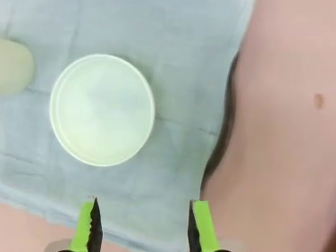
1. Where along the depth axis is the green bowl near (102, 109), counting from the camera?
33.0 cm
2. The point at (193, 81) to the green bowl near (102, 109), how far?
10.1 cm
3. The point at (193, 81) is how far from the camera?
34.7 cm
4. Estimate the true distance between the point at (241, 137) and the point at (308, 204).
11.3 cm
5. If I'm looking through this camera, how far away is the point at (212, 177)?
36.4 cm
